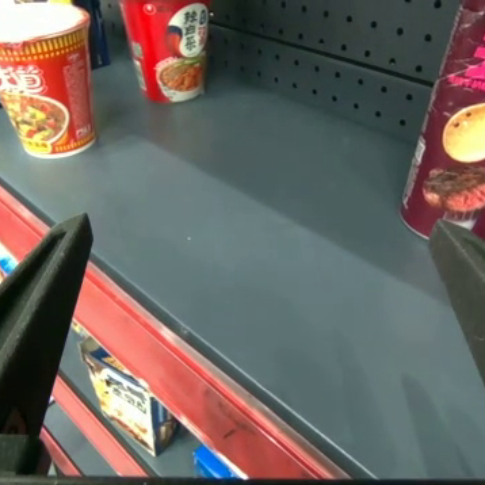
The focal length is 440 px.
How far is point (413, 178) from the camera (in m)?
0.306
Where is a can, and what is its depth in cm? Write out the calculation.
Location: (167, 22)
Edge pixels: (132, 51), (205, 51)
Size in pixels = 205 - 132 = 73 px
Actual size ~ 7.2 cm
Depth = focal length * actual size / size in pixels = 440 * 7.2 / 73 = 43.4 cm
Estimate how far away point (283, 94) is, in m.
0.484
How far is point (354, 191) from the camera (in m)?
0.354
